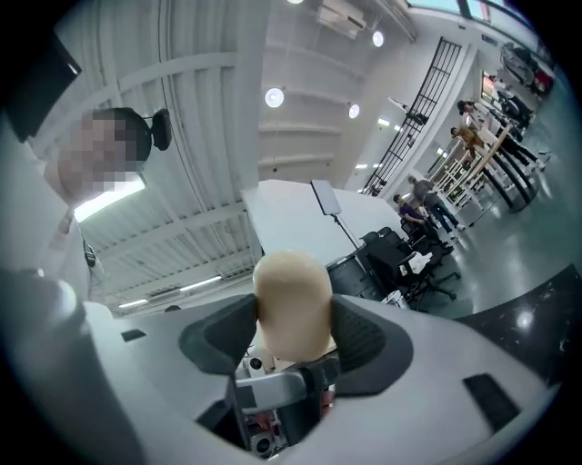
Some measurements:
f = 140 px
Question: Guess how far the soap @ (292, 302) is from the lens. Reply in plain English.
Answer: Estimated at 0.09m.

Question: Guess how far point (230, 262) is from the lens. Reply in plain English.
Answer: Estimated at 3.57m.

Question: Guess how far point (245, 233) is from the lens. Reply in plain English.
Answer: Estimated at 3.13m.

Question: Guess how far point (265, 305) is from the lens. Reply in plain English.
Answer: Estimated at 0.09m.

